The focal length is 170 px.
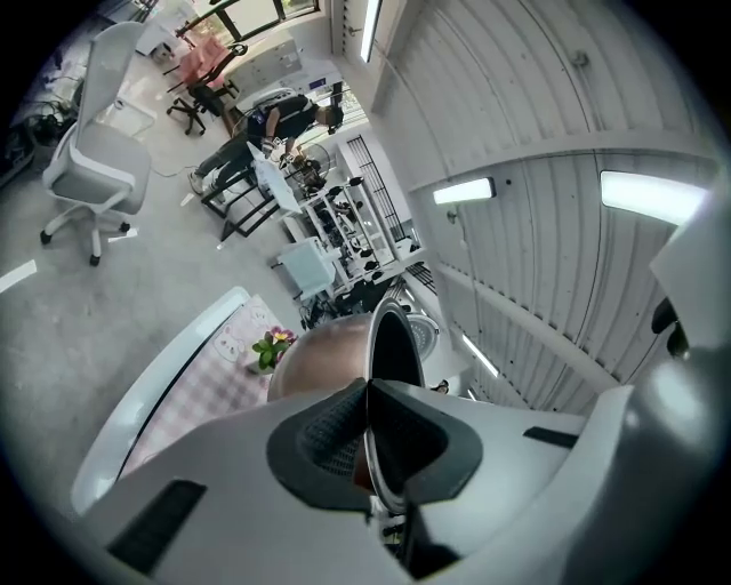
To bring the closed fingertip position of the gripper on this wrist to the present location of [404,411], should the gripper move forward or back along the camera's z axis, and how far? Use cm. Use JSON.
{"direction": "back", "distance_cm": 3.6}

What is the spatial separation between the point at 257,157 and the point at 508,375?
505.0 centimetres

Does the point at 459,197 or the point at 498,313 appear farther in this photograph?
the point at 498,313

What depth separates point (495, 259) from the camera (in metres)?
2.17

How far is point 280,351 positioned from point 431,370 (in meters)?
4.63

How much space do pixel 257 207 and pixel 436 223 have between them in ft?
10.62

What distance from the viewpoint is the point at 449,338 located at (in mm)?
4356

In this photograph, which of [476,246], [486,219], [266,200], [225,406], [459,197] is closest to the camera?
[225,406]

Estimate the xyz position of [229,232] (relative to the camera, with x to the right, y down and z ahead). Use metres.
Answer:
(-1.336, -0.628, 1.399)

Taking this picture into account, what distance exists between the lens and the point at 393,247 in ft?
12.14

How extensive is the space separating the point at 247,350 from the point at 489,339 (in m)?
4.11

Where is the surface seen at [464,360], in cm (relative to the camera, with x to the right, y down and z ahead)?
(270.9, 175.6, 415.5)

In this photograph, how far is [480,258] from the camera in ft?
8.26

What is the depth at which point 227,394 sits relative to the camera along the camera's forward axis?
28.0cm

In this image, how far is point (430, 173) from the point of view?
241.3 cm

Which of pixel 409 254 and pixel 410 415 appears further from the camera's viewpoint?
pixel 409 254

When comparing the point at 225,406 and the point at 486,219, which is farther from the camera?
the point at 486,219

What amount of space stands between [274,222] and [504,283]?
3.87 meters

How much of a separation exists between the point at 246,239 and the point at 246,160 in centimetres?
88.4

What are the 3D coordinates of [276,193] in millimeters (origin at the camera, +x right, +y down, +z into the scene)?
(-742, -870, 1255)

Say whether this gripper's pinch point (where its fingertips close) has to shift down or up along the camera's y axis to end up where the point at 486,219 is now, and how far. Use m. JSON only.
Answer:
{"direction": "up", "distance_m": 1.091}

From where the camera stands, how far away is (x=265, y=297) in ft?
5.79

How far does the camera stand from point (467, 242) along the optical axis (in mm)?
2642

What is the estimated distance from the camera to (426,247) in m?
3.88

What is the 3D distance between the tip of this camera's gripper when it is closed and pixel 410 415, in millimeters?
42

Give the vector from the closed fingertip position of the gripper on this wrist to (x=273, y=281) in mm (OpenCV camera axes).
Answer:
(-1152, -233, 1923)

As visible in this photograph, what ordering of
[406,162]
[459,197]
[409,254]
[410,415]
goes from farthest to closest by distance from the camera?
[409,254] → [406,162] → [459,197] → [410,415]
